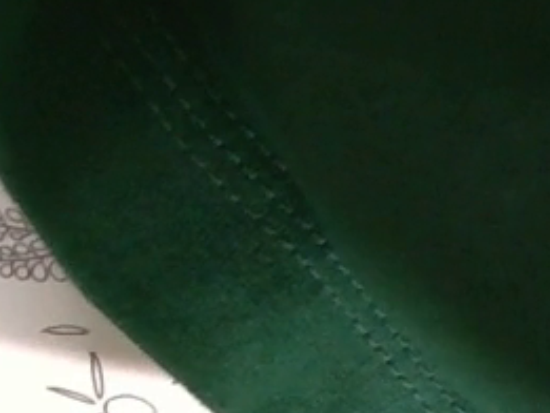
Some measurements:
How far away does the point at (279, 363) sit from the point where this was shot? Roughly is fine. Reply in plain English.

The depth of the point at (279, 363) is 9 centimeters.

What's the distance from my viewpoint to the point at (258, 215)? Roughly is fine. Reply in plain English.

Along the camera's viewing axis, the point at (258, 215) is 9 centimeters out.

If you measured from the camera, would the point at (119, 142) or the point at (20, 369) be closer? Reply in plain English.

In the depth comparison of the point at (119, 142) and the point at (20, 369), the closer one is the point at (119, 142).

